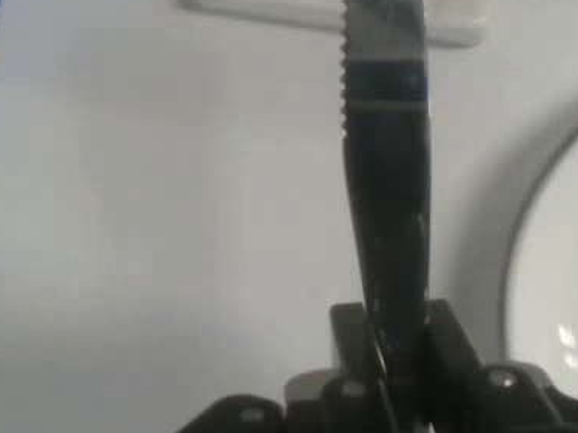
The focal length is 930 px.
The spot at [261, 276] lies at roughly 0.353 meters from the camera.
Measured from the camera, the spot at [159, 267] is 0.356 meters away.
The image puts the spot at [28, 416] at a depth of 0.362 meters.
The distance between the camera and the spot at [329, 99] comes out to 0.349 meters.
